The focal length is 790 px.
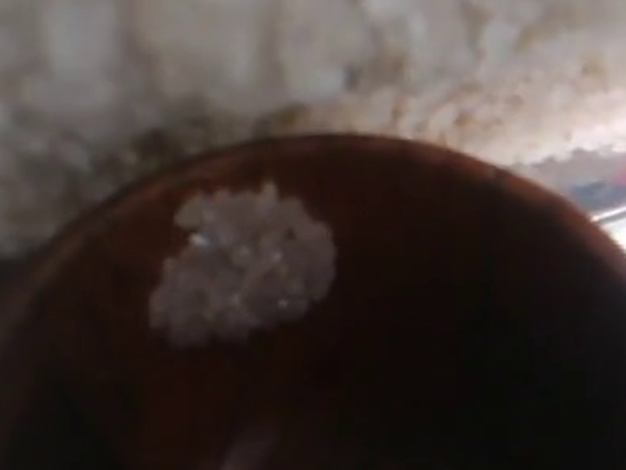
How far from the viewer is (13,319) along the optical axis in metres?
0.079

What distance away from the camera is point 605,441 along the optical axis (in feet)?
0.277

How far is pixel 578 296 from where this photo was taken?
8.6 centimetres

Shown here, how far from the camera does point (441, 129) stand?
0.317 ft

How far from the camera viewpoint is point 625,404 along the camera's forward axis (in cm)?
8.2

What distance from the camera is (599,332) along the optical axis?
85mm

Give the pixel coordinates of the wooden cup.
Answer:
[457, 433]

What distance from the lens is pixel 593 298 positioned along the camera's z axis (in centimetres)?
8.5
